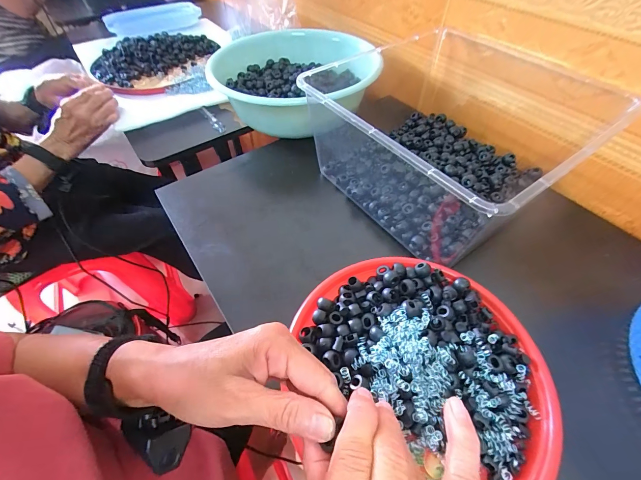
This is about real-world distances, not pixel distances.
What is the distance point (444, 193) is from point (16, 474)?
1.463 ft

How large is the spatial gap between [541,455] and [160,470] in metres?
0.297

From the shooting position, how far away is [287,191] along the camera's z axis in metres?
0.465

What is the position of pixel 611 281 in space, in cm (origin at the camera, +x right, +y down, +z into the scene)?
(35.0, 5.0, 35.8)

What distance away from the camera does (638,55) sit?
335 mm

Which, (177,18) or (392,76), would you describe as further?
(177,18)

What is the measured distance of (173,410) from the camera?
0.570ft

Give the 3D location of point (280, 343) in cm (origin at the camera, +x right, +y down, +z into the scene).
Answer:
(-2.5, 6.5, 18.6)

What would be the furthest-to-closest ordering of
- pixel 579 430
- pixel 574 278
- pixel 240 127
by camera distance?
pixel 240 127 > pixel 574 278 > pixel 579 430

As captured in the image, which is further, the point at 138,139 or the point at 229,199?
the point at 138,139

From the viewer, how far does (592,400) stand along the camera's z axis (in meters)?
0.299

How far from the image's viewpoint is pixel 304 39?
57.9 centimetres

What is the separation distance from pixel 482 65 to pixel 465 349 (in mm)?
439

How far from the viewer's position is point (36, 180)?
1.767 feet

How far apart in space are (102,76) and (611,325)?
95.0cm

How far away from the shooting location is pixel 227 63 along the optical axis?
0.561m

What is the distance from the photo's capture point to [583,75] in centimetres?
37.5

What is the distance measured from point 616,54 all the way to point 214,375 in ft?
1.750

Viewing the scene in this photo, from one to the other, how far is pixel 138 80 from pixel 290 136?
37.8cm

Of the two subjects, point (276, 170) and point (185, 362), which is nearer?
point (185, 362)

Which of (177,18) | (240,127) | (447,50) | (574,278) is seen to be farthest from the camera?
(177,18)

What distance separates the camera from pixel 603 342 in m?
0.326

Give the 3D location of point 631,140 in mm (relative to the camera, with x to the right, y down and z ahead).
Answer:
(384, -123, 368)
